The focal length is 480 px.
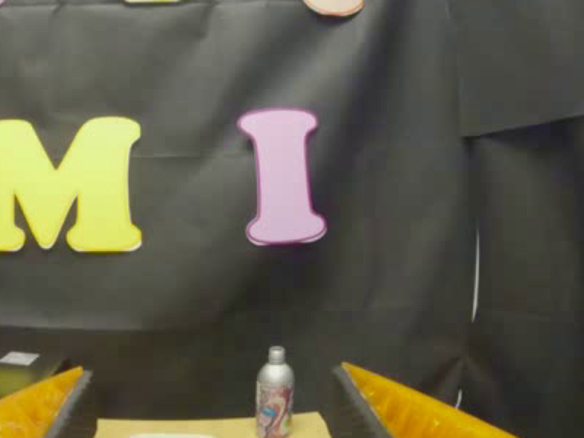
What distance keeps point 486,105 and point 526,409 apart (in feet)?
2.415

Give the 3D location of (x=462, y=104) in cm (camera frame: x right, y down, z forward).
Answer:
(41.0, -29.4, 102.7)

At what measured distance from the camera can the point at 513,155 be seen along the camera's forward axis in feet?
2.990

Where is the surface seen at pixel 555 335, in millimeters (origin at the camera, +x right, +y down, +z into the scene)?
(526, 259, 792)

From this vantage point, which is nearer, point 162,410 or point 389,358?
point 162,410

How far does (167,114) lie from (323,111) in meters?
0.327

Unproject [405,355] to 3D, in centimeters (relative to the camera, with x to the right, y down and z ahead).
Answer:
(26.8, 35.2, 101.6)

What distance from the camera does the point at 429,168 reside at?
1024 millimetres

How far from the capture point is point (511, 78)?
2.866ft

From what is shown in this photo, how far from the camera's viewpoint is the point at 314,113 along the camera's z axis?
3.172 ft

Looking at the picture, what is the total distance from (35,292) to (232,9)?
805mm

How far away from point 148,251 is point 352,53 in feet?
2.149

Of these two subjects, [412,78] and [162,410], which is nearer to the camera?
[162,410]

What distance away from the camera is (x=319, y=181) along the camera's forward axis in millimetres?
971

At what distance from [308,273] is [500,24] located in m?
0.746

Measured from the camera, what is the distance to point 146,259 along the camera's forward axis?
0.886 metres

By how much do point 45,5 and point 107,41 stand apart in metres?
0.188

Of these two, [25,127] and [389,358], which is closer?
[25,127]

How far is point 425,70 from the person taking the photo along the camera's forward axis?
3.375 feet

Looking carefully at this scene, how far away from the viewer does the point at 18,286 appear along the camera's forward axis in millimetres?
816

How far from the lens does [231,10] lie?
929mm
